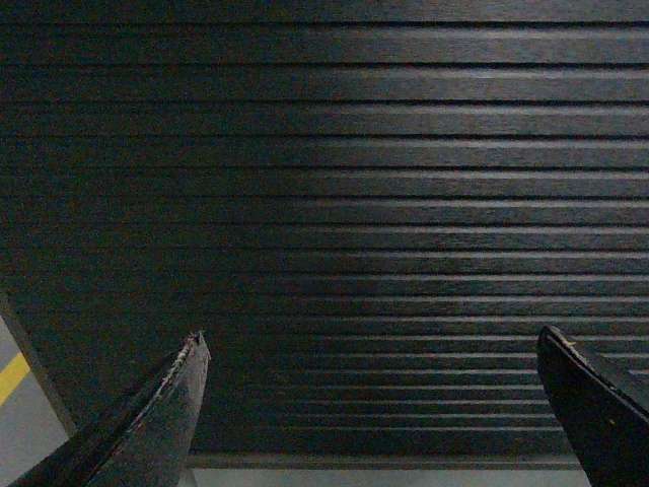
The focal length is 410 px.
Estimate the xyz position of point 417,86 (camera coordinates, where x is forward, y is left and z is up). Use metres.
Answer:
(0.260, -0.054, 0.106)

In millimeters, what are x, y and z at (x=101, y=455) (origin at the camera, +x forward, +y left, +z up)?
(66, 38, -34)

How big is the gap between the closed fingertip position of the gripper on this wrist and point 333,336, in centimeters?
26.7

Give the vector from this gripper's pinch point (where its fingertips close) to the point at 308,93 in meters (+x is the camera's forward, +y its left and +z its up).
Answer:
(0.160, 0.025, 0.124)

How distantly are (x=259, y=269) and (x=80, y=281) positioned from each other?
148mm

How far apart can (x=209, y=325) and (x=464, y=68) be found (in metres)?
0.281

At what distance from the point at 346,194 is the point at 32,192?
0.229 meters

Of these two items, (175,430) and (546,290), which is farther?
(546,290)

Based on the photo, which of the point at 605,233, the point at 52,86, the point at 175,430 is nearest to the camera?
the point at 175,430

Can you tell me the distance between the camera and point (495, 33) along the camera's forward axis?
9.75 inches

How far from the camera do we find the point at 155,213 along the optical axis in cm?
30.3

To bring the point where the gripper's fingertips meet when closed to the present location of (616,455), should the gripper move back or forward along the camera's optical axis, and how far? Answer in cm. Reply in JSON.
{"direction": "back", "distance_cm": 2.9}

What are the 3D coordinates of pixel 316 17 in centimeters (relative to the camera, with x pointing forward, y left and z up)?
(24.0, 1.0, 13.9)

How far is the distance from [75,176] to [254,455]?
12.96 inches

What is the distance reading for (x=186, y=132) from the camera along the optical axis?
27.4 centimetres

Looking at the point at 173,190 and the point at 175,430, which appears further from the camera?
the point at 173,190

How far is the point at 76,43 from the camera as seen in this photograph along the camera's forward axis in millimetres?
248

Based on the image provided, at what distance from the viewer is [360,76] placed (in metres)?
0.256

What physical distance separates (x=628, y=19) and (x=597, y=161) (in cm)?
8.7

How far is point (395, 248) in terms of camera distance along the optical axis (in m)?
0.319

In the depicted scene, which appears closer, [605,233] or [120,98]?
[120,98]

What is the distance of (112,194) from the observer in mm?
296

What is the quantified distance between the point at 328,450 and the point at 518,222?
30.7cm

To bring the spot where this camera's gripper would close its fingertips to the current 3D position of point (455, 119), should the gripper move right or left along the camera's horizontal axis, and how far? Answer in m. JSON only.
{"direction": "right", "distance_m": 0.073}

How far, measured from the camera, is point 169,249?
12.44 inches

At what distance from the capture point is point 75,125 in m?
0.271

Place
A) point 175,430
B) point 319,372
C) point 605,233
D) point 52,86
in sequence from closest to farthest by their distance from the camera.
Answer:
point 175,430 < point 52,86 < point 605,233 < point 319,372
